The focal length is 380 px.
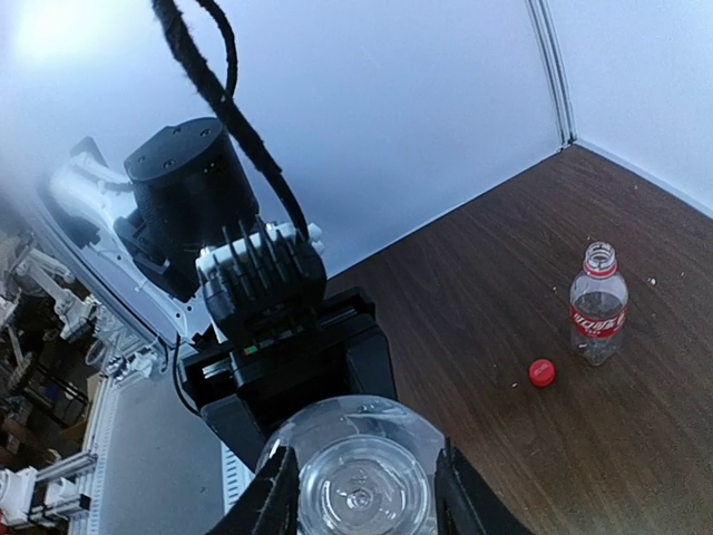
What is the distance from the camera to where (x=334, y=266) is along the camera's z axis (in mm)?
748

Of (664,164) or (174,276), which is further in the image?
(664,164)

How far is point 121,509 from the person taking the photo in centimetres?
47.2

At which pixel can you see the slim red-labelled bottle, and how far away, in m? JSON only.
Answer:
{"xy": [598, 304], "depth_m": 0.308}

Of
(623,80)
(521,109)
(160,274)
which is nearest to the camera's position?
(160,274)

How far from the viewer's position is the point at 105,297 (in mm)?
641

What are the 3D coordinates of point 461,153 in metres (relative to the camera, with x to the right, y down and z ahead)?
(0.193, -0.216, 0.694)

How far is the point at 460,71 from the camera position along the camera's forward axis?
60.7 centimetres

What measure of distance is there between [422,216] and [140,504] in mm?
751

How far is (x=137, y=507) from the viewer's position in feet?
1.532

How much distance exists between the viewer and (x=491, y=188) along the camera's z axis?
0.687m

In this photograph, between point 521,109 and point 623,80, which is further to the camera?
point 521,109

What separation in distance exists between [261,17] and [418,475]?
0.605 m

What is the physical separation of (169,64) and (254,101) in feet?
0.503

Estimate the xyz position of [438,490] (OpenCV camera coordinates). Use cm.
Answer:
(1.6, 4.8, 7.0)

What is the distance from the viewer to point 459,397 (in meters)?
0.423

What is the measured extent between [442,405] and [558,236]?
314mm

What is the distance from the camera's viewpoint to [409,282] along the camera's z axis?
0.605 m
